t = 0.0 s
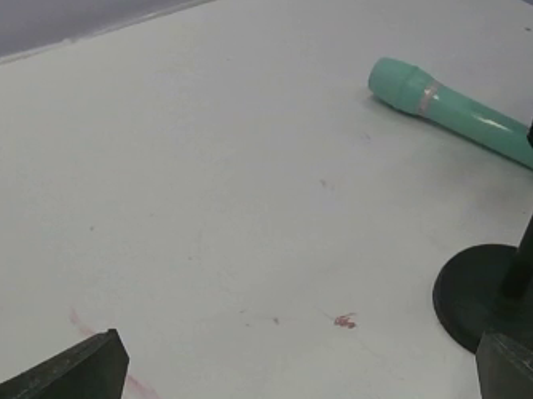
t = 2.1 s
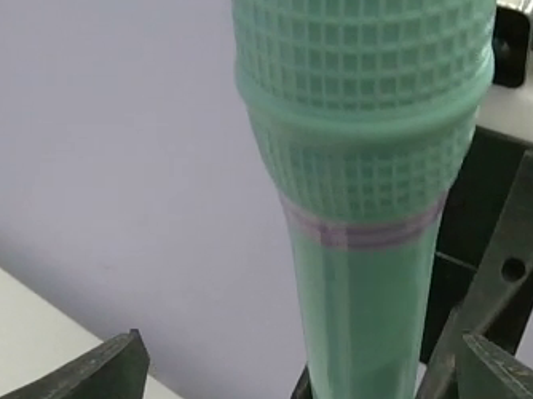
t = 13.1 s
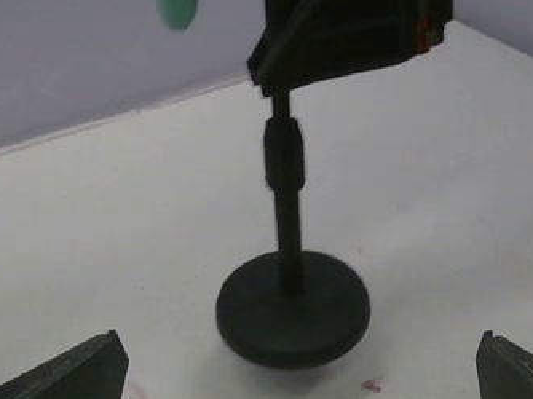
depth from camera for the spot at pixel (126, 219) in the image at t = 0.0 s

Roughly 21 inches.

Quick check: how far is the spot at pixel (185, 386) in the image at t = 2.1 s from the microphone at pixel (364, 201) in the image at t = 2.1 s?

Just about 30 inches.

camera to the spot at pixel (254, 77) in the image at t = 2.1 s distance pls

Estimated at 4 inches.

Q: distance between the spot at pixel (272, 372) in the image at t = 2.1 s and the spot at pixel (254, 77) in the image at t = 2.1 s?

Around 28 inches, point to point.

